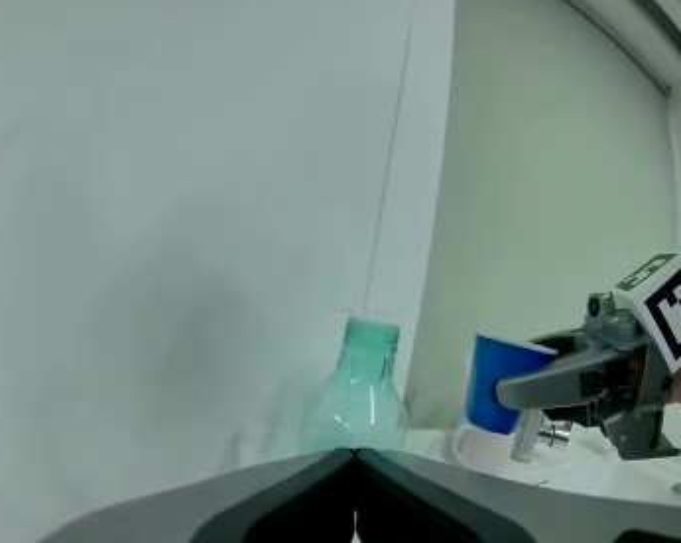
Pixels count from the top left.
pixel (144,111) distance from lens: 41 cm
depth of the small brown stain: Small brown stain not found
Euclidean the container at (353,388)–pixel (445,453): 27 cm
